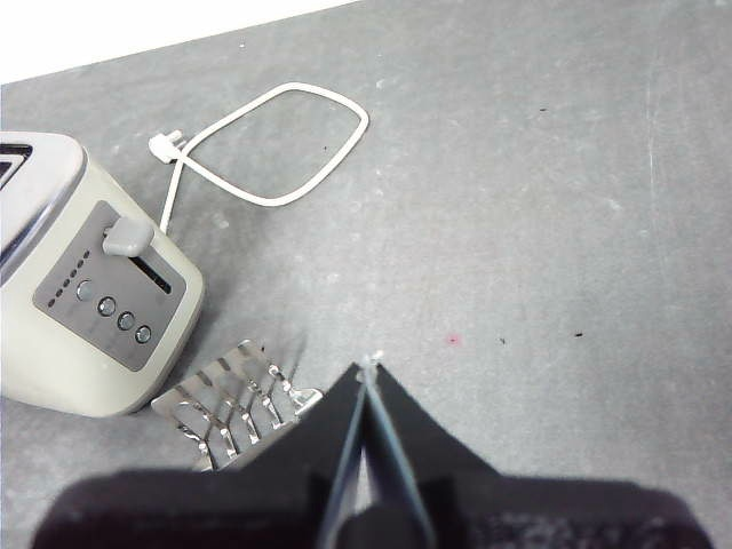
The gripper must shift which way to line up with the button at 126,320, left or right? Answer in a sentence.
Horizontally, the button at 126,320 is offset from the gripper to the left.
If we only count the gripper's forward direction, how far is the button at 126,320 from the fingertips (inches)? Answer in a sentence.
To be level with the button at 126,320, the gripper must still advance 8.5 in.
